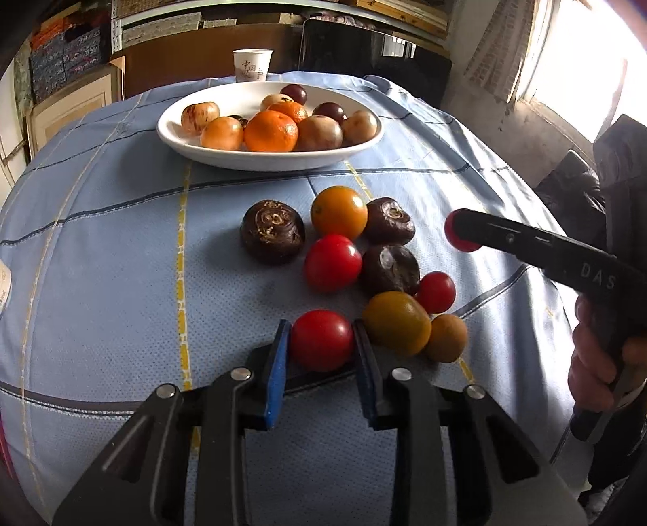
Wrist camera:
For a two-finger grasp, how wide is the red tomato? 0.028 m
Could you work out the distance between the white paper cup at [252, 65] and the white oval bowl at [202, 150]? 0.308 m
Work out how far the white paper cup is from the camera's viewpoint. 0.318 m
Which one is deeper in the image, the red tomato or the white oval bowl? the white oval bowl
